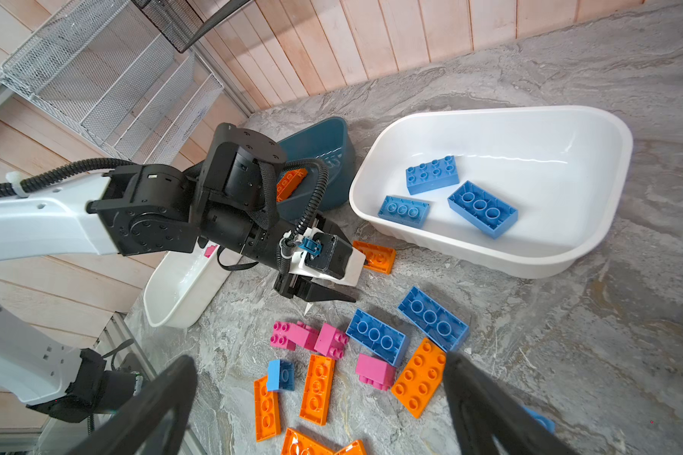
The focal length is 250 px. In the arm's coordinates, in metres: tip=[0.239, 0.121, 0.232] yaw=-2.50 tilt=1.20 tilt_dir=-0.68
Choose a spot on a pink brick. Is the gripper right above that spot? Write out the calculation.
Pink brick: at (333, 340)
Going straight down, the gripper lands at: (437, 406)
Error right in the picture ~ -0.095 m
Error up in the picture ~ 0.063 m
Picture right, in the arm's axes = (cos(yaw), sin(yaw)) = (cos(-2.50), sin(-2.50)) = (-0.801, -0.598)
Picture up, in the arm's axes = (-sin(yaw), cos(yaw)) = (0.598, -0.801)
Move = error right * picture right + error up * picture up = -0.095 * (-0.801, -0.598) + 0.063 * (0.598, -0.801) = (0.114, 0.006) m
Goal = tip + move = (0.239, 0.121) + (0.114, 0.006) = (0.353, 0.127) m
Distance to move = sqrt(0.114**2 + 0.006**2) = 0.114 m
Lined up (within 0.02 m)? 0.114 >= 0.02, so no
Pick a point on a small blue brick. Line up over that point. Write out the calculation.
Small blue brick: at (447, 330)
Going straight down, the gripper lands at: (437, 406)
Error right in the picture ~ 0.027 m
Error up in the picture ~ 0.057 m
Picture right, in the arm's axes = (cos(yaw), sin(yaw)) = (cos(-2.50), sin(-2.50)) = (-0.801, -0.598)
Picture up, in the arm's axes = (-sin(yaw), cos(yaw)) = (0.598, -0.801)
Move = error right * picture right + error up * picture up = 0.027 * (-0.801, -0.598) + 0.057 * (0.598, -0.801) = (0.012, -0.062) m
Goal = tip + move = (0.239, 0.121) + (0.012, -0.062) = (0.251, 0.059) m
Distance to move = sqrt(0.012**2 + (-0.062)**2) = 0.063 m
Lined up already (within 0.02 m)? 0.063 >= 0.02, so no
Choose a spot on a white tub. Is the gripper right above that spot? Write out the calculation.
White tub: at (548, 158)
Going straight down, the gripper lands at: (437, 406)
Error right in the picture ~ 0.181 m
Error up in the picture ~ 0.209 m
Picture right, in the arm's axes = (cos(yaw), sin(yaw)) = (cos(-2.50), sin(-2.50)) = (-0.801, -0.598)
Picture up, in the arm's axes = (-sin(yaw), cos(yaw)) = (0.598, -0.801)
Move = error right * picture right + error up * picture up = 0.181 * (-0.801, -0.598) + 0.209 * (0.598, -0.801) = (-0.020, -0.276) m
Goal = tip + move = (0.239, 0.121) + (-0.020, -0.276) = (0.219, -0.155) m
Distance to move = sqrt((-0.020)**2 + (-0.276)**2) = 0.277 m
Lined up (within 0.02 m)? 0.277 >= 0.02, so no
